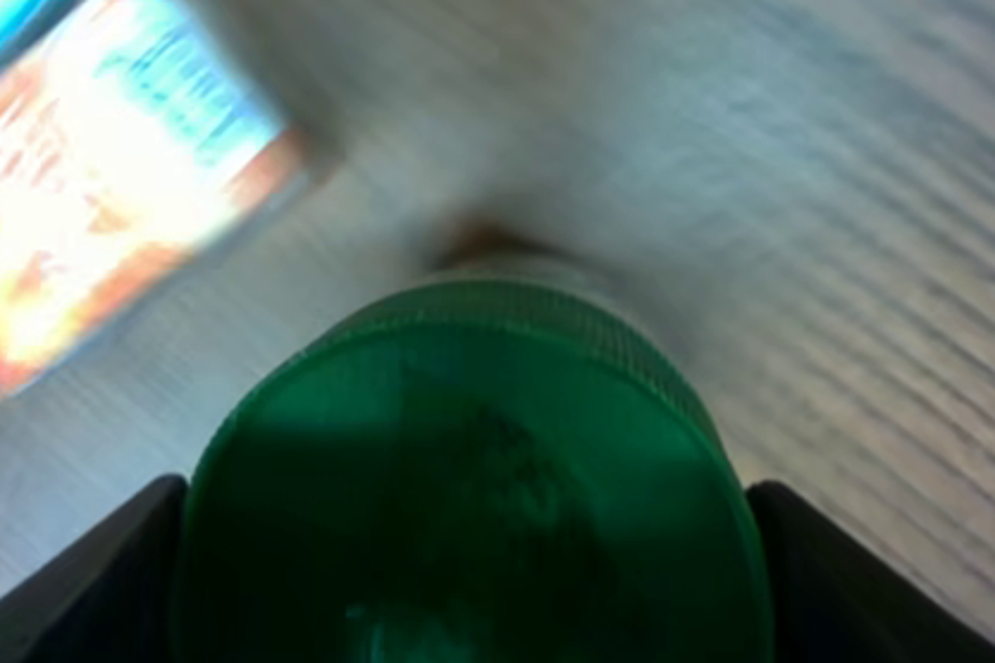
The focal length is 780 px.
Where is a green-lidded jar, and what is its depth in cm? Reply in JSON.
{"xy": [468, 511], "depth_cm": 7.8}
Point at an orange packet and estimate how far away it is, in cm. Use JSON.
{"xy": [120, 146], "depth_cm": 13.7}
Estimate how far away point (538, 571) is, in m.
0.08
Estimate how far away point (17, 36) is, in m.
0.15
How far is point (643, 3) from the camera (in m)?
0.16
